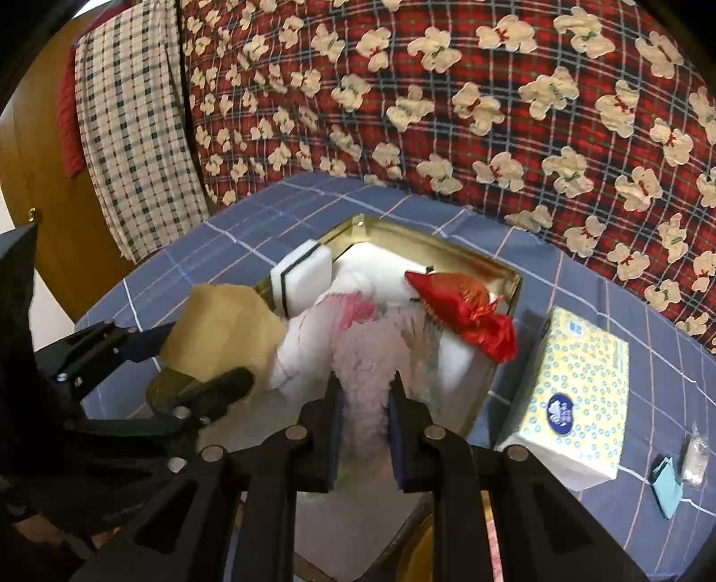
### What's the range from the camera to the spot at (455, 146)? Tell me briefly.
324mm or so.

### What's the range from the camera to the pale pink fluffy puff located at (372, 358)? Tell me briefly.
111mm or so.

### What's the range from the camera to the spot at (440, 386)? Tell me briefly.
198mm or so.

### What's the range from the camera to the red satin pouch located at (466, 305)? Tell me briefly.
176mm or so.

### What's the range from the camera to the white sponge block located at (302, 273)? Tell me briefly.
217mm or so.

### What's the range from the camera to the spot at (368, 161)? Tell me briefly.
447mm or so.

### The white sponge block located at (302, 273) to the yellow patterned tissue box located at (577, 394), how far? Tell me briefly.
~225mm

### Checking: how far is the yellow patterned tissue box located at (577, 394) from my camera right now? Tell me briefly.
134mm from the camera.

